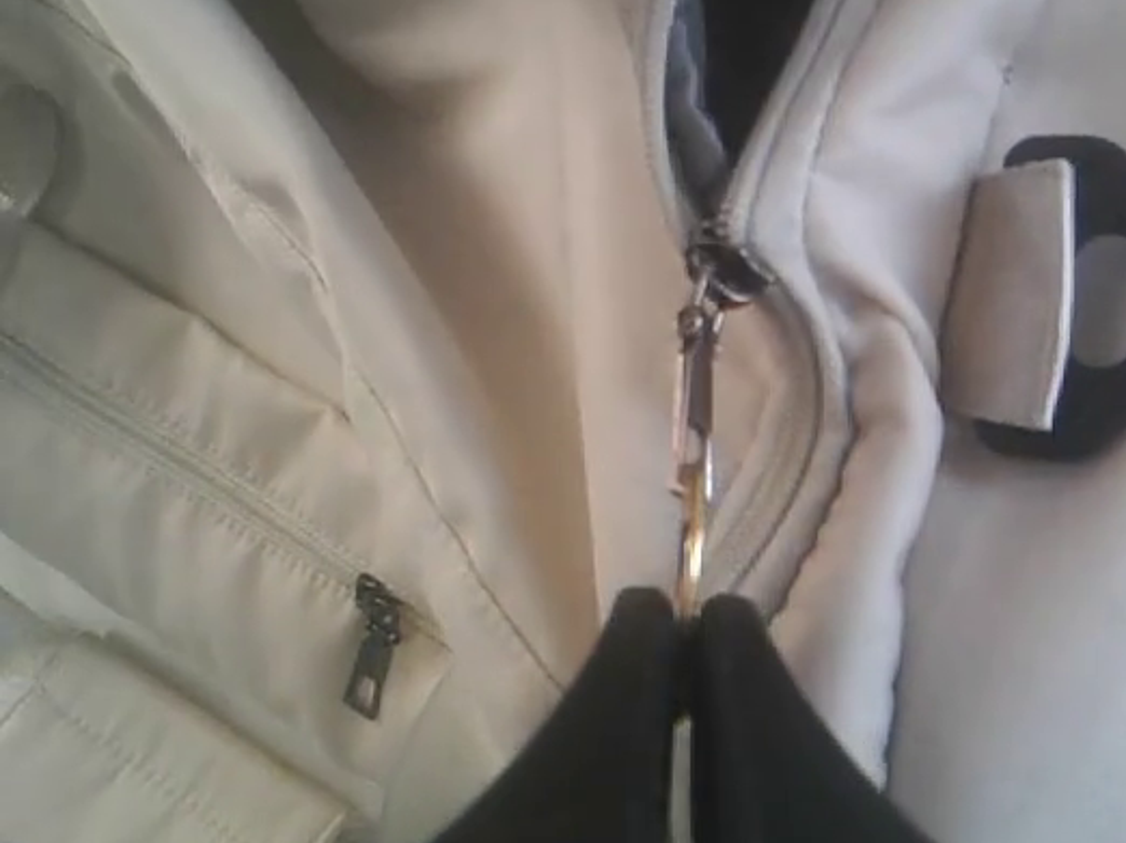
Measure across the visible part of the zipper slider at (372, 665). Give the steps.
True size: about 3.8 cm
Edge pixels: (367, 719), (381, 583)
Apparent size = sqrt((381 - 367)^2 + (719 - 583)^2) = 137 px
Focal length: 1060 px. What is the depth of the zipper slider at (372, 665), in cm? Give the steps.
Depth = focal length * true size / apparent size = 1060 * 3.8 / 137 = 29.4 cm
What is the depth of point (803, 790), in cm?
7.9
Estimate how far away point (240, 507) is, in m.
0.287
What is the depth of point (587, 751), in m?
0.083
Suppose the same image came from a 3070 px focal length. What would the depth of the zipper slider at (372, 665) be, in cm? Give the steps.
Depth = focal length * true size / apparent size = 3070 * 3.8 / 137 = 85.2 cm
